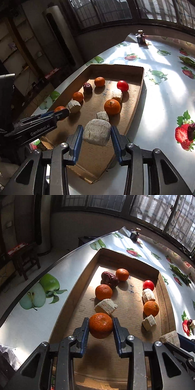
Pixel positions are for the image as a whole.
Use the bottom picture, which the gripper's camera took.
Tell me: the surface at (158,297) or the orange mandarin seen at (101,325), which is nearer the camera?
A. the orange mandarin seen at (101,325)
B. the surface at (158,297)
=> A. the orange mandarin seen at (101,325)
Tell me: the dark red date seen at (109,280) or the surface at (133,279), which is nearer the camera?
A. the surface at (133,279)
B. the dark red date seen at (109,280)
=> B. the dark red date seen at (109,280)
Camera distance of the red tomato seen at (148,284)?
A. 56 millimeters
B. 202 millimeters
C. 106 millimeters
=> B. 202 millimeters
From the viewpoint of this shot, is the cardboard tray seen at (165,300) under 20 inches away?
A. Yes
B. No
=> A. Yes
